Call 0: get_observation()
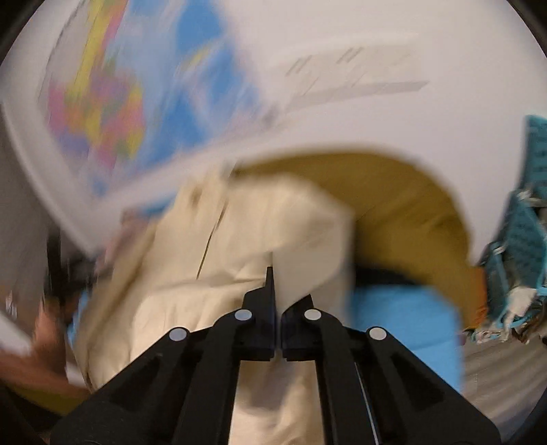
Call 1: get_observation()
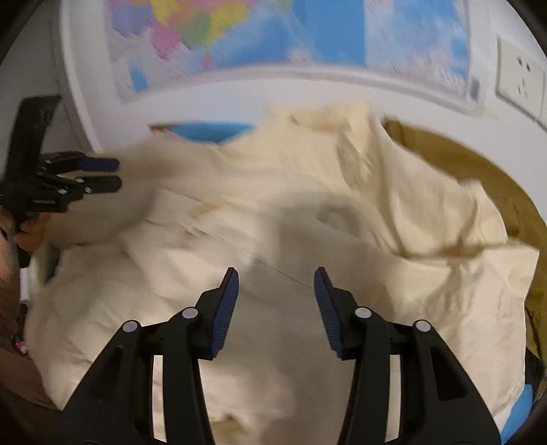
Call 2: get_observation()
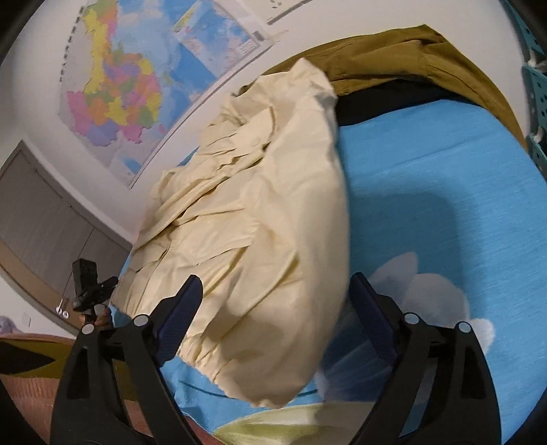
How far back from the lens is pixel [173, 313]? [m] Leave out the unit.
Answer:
0.079
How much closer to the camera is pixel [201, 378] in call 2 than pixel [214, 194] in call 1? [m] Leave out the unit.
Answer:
0.086
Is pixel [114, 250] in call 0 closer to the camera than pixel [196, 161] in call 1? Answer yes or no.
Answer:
No.
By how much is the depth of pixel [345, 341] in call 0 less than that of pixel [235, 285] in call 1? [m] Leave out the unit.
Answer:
0.046
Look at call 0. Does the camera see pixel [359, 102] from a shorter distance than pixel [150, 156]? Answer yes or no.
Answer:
Yes.
